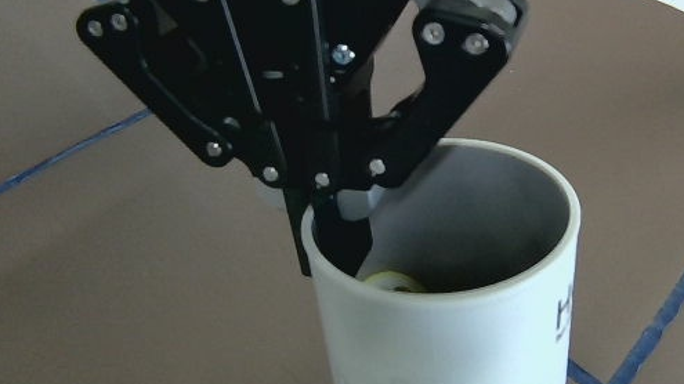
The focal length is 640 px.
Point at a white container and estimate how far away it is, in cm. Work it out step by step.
Position in the image: (455, 365)
Opposite edges: (317, 294), (571, 294)
Apparent size = 571 - 317 = 254 px
Real size: about 7.4 cm
Depth = focal length * real size / apparent size = 640 * 7.4 / 254 = 18.6 cm
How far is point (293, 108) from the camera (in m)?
0.186
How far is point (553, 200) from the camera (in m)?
0.205
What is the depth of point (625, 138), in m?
0.516
